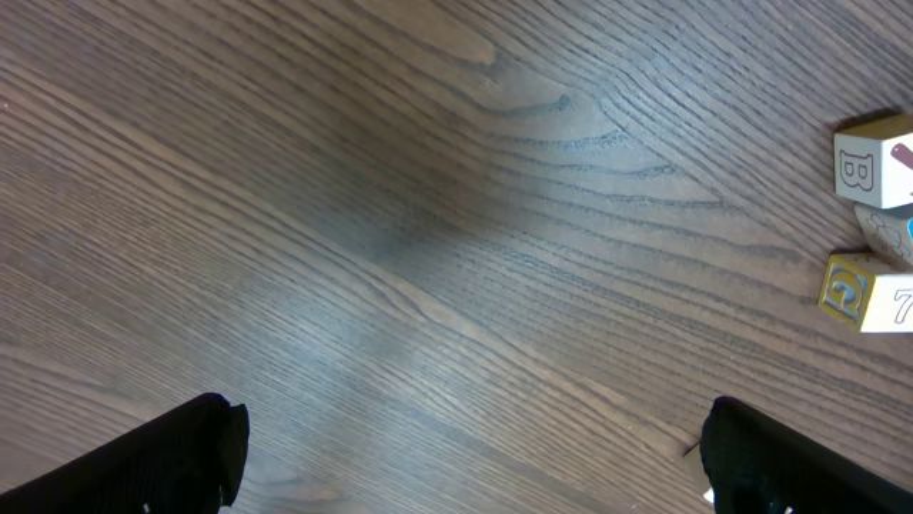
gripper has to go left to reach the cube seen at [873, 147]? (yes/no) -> No
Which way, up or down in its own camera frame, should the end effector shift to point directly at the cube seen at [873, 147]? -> Up
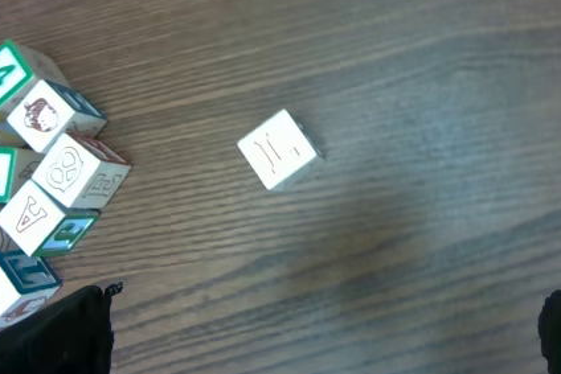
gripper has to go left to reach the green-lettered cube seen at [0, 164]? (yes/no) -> Yes
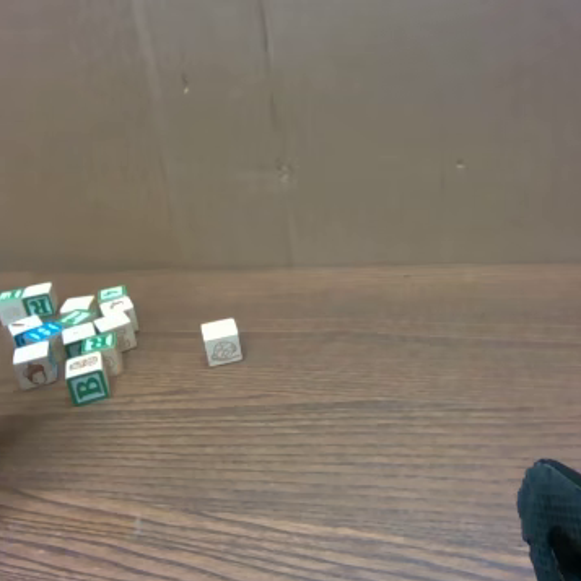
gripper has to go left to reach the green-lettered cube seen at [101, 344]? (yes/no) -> Yes
